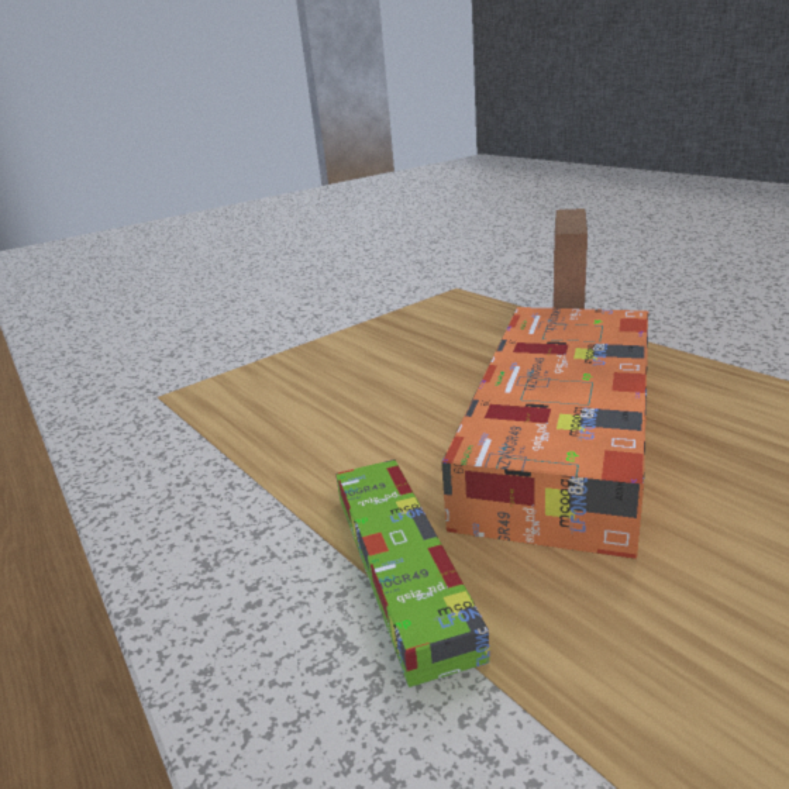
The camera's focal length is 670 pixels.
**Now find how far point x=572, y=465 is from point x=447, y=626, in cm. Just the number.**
9.0

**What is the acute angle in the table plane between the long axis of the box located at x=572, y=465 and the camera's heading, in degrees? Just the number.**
22

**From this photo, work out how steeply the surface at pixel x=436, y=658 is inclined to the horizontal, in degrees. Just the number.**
90

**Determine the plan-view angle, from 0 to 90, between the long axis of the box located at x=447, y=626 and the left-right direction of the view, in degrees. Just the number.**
74

